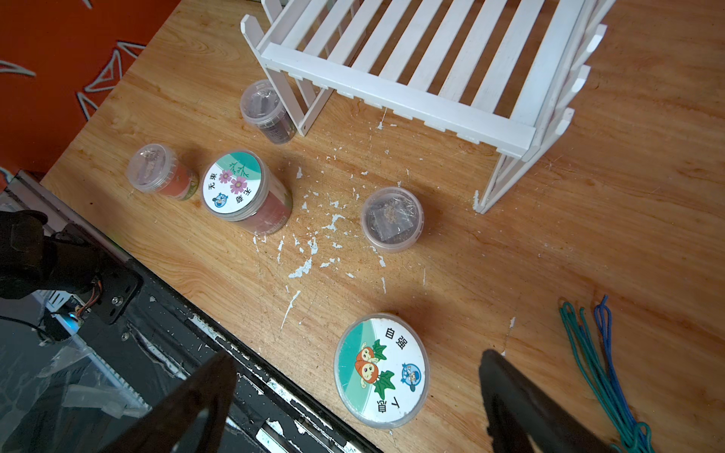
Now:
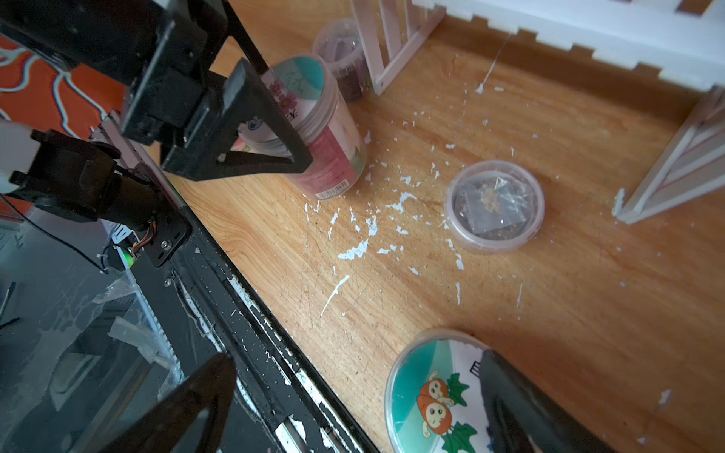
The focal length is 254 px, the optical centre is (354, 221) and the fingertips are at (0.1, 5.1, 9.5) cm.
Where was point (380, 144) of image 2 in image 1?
[310, 177]
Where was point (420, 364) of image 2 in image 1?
[354, 340]
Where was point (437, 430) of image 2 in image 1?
[369, 381]
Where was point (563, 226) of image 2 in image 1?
[445, 222]
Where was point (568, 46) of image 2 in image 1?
[411, 118]
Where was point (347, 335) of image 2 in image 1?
[305, 338]
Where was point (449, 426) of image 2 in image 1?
[377, 376]
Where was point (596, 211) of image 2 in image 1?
[464, 208]
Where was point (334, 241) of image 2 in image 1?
[284, 264]
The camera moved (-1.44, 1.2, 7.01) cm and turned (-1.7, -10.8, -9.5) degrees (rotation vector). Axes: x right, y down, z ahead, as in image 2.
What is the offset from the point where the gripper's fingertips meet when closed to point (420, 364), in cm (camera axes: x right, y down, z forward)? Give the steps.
In image 1: (354, 340)
Lens distortion: small
Without the rotation = (354, 340) rotated by (1.7, 10.8, 9.5) degrees = (383, 334)
Shift in x = 383 - 420 = -37 px
Pixels from centre = 383 - 354 = 29 px
Depth = (focal length * move right - pixels from centre * move ahead) / shift = (254 * (-1.44) - 29 * 7.01) / (-37) = (-365.76 - 203.29) / (-37) = -569.05 / (-37) = 15.4 cm
Right of the camera ≈ 4.0 cm
Down from the camera ≈ 8.1 cm
From the fingertips = (right, down, depth) - fingertips = (4.0, 8.1, 15.4) - (0.1, 5.1, 9.5) = (3.9, 3.0, 5.9) cm
Would the fingertips close on that exact spot? no
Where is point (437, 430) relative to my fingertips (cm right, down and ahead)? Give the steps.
In image 1: (369, 381)
Lens distortion: small
Without the rotation = (369, 381) rotated by (1.7, 10.8, 9.5) degrees = (391, 378)
Shift in y = 378 - 430 = -52 px
Pixels from centre = 378 - 221 = 157 px
Depth = (focal length * move down - pixels from centre * move ahead) / shift = (254 * 1.2 - 157 * 7.01) / (-52) = (304.8 - 1100.57) / (-52) = -795.77 / (-52) = 15.3 cm
Right of the camera ≈ 5.0 cm
Down from the camera ≈ 11.8 cm
From the fingertips = (right, down, depth) - fingertips = (5.0, 11.8, 15.3) - (0.1, 5.1, 9.5) = (4.9, 6.7, 5.8) cm
Would the fingertips close on that exact spot? no
